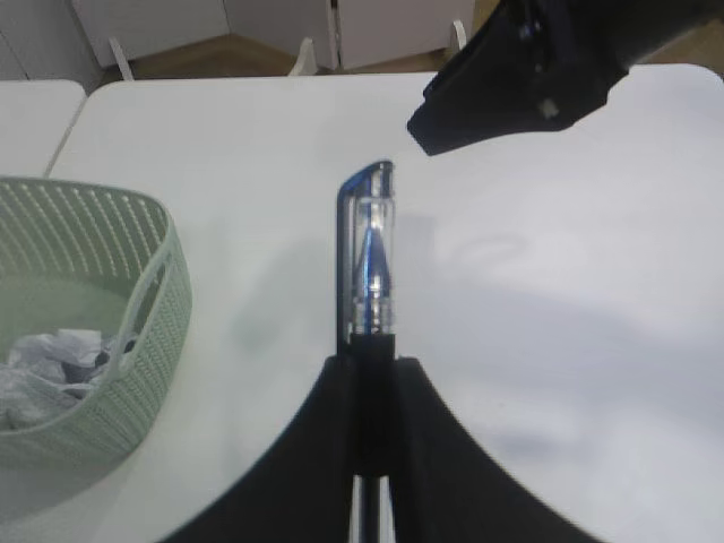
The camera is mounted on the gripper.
<question>Looking at this photo, would you say the spot at (596, 60) is nearer to the camera than the spot at (699, 513)? Yes or no?</question>
<answer>Yes</answer>
<question>Looking at this photo, what's the depth of the spot at (238, 86)? Tell me briefly.</question>
<answer>Around 54.3 cm.</answer>
<question>Find the distance between the spot at (673, 412) and the camera. Tell me briefly.</question>
<answer>Maybe 32.9 cm.</answer>
<question>Is the spot at (220, 230) further away from the camera than the spot at (660, 404)? Yes or no?</question>
<answer>Yes</answer>
<question>Estimate depth: the spot at (673, 336). Tell me briefly.</question>
<answer>I'd say 35.9 cm.</answer>
<question>Taking depth into account, what's the distance between the spot at (673, 336) and the spot at (238, 86)? Tell me briefly.</question>
<answer>Close to 42.7 cm.</answer>
